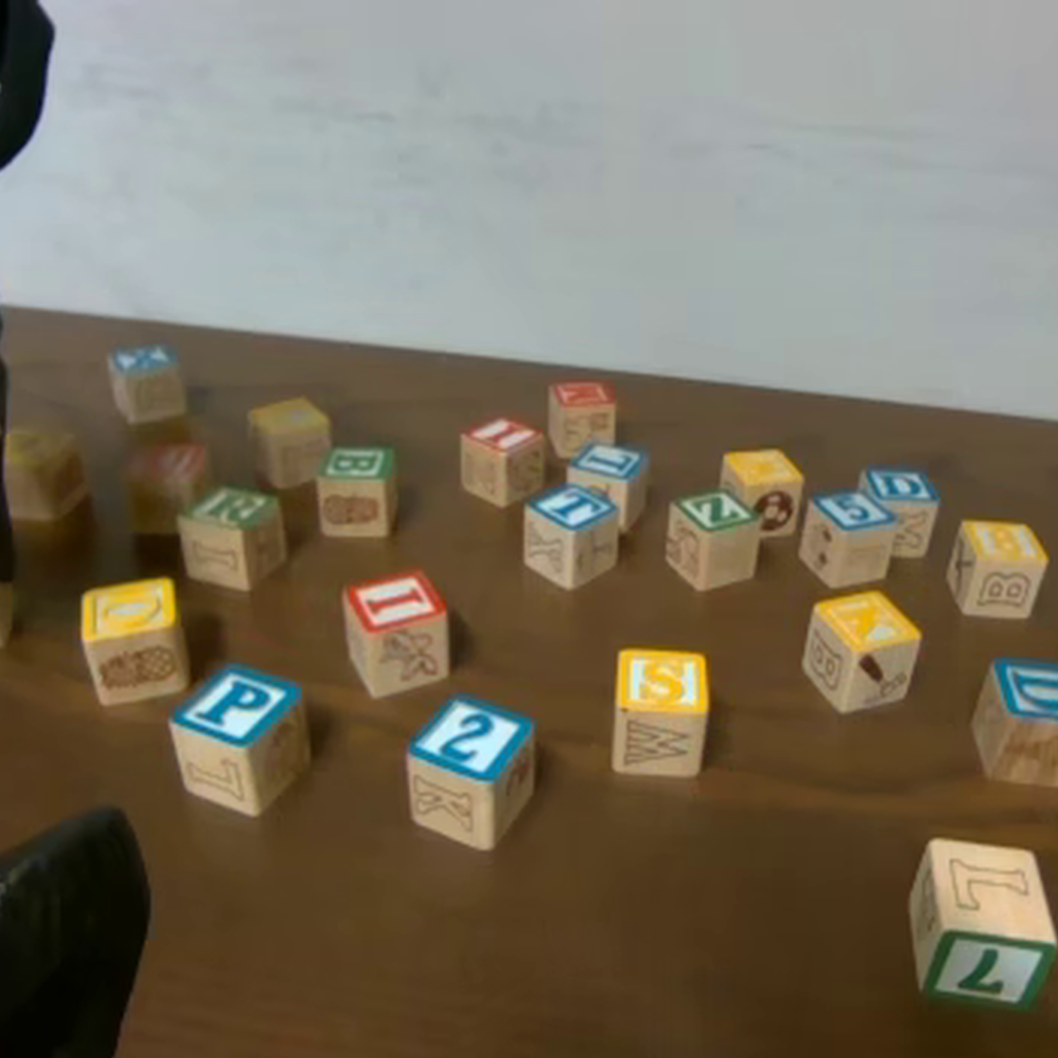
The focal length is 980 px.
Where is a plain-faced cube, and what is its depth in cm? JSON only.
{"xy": [978, 902], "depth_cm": 25.9}
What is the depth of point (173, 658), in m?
0.342
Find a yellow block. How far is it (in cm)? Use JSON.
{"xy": [128, 607], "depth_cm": 34.2}
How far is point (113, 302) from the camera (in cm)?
64.7
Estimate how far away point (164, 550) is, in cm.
42.5
